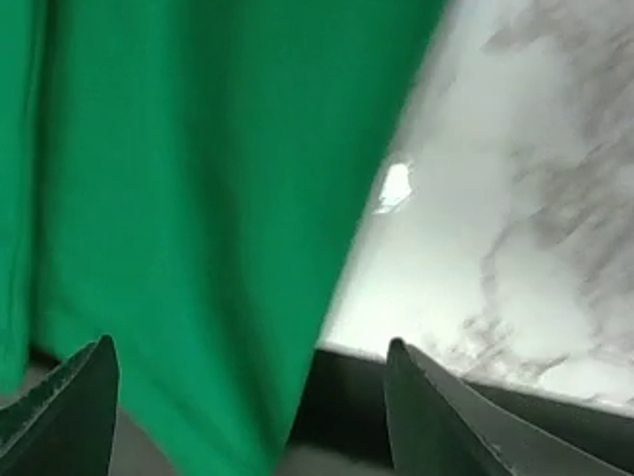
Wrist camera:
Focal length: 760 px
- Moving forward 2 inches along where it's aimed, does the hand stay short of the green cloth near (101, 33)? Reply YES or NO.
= YES.
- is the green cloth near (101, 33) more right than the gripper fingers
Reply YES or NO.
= NO.
